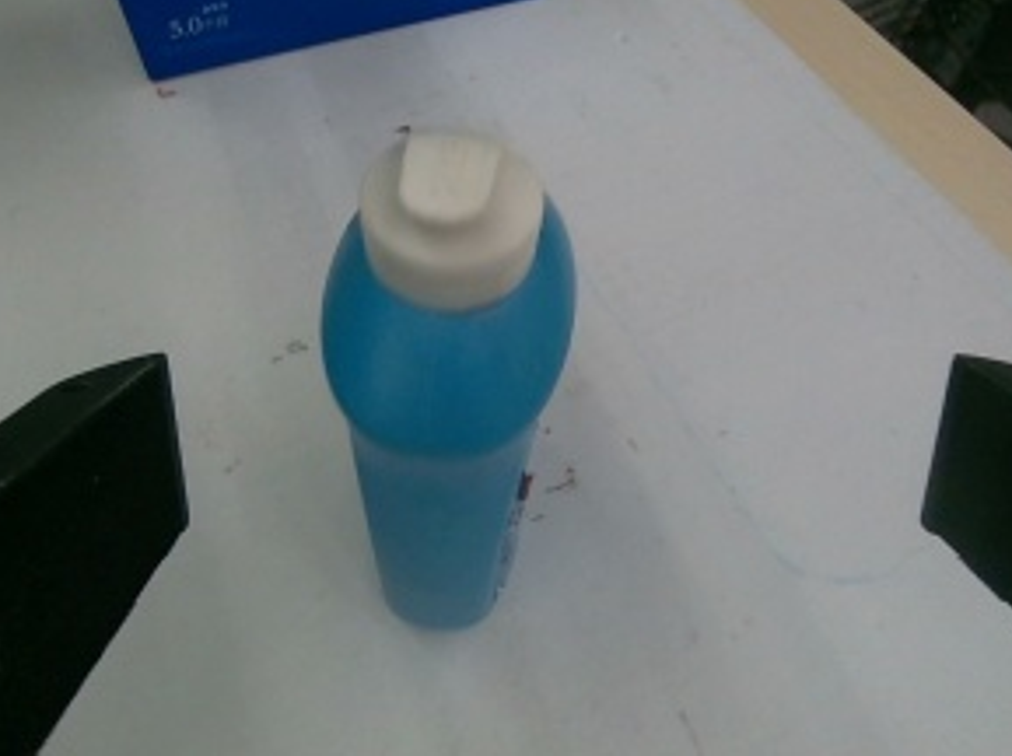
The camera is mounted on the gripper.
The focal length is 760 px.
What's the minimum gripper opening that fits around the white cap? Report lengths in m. 0.029 m
